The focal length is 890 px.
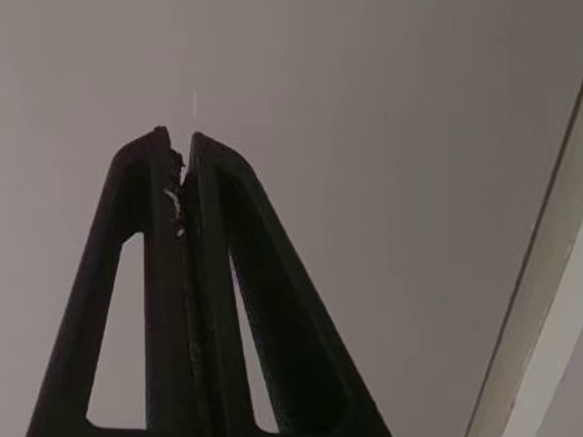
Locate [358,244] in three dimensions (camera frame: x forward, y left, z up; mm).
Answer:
(689, -46, -19)

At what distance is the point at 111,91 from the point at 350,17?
156 millimetres

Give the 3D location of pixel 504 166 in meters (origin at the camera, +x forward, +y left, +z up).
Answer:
(0.662, -0.142, 0.036)

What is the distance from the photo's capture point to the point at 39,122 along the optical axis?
575mm

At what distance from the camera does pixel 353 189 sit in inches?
25.69

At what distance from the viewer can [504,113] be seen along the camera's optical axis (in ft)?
2.071

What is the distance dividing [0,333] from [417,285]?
333mm

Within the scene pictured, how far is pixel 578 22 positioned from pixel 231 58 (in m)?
0.214

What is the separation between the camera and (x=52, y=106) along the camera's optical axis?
0.569 m

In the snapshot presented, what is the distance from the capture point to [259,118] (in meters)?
0.602

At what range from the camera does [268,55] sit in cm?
57.2

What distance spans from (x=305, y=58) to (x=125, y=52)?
0.374 feet

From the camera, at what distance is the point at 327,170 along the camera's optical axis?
638mm

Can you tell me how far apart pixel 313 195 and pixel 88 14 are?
0.211 metres

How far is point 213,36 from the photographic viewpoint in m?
0.557

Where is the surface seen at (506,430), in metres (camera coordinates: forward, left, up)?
(0.848, -0.183, -0.188)

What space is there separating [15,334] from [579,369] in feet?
1.488

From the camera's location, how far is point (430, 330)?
0.764 metres
